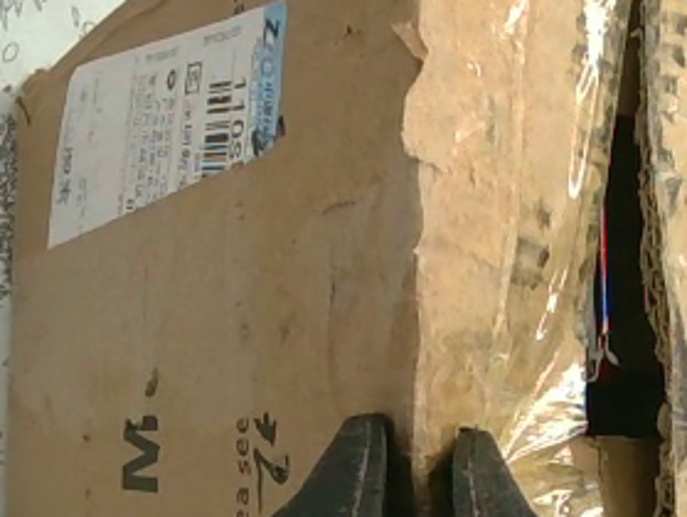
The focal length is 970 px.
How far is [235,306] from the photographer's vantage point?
0.581 ft

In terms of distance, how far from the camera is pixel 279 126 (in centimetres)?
16.9

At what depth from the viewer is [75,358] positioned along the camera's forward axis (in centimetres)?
25.1

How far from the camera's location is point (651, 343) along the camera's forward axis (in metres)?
0.166

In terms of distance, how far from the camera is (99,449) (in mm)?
230

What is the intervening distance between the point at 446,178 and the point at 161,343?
0.089m

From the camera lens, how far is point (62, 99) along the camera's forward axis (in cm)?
27.9

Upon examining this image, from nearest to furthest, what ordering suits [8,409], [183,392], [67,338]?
[183,392], [67,338], [8,409]

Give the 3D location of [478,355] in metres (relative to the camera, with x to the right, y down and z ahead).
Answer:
(0.020, 0.014, 0.137)

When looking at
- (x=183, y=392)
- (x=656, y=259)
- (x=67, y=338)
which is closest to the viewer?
(x=656, y=259)

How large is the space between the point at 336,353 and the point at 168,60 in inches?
3.76

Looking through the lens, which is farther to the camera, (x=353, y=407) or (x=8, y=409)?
(x=8, y=409)

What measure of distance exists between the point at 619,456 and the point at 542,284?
0.035m

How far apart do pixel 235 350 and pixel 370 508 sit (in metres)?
0.073

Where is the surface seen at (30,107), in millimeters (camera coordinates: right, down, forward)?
(-96, -46, 311)

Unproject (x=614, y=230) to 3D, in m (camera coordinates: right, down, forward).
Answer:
(0.048, -0.005, 0.168)

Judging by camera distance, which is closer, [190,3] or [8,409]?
[190,3]

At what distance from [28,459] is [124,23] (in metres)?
0.126

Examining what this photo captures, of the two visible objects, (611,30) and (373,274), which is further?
(611,30)

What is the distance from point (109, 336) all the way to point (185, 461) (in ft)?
0.171

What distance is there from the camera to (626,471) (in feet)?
0.523

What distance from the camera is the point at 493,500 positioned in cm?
10.7

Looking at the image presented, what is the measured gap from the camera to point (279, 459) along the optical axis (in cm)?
15.9
